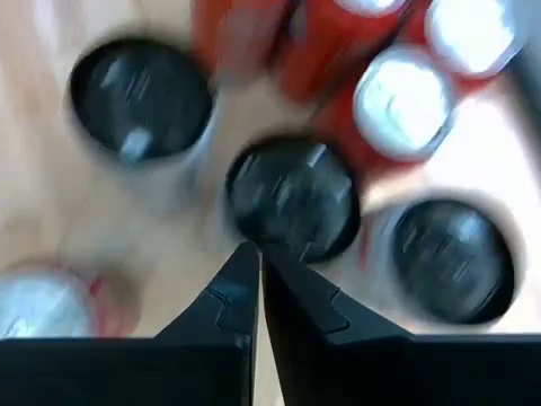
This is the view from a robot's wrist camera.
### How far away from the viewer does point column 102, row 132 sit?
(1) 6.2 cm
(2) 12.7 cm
(2)

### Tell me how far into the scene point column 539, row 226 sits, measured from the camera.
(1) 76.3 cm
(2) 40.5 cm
(2)

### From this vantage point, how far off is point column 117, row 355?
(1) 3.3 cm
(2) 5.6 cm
(1)

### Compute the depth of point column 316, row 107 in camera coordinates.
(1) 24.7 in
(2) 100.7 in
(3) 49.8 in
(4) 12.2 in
(4)

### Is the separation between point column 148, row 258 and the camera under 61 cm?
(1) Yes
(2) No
(1)

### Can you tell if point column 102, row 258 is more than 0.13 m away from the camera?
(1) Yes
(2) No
(1)

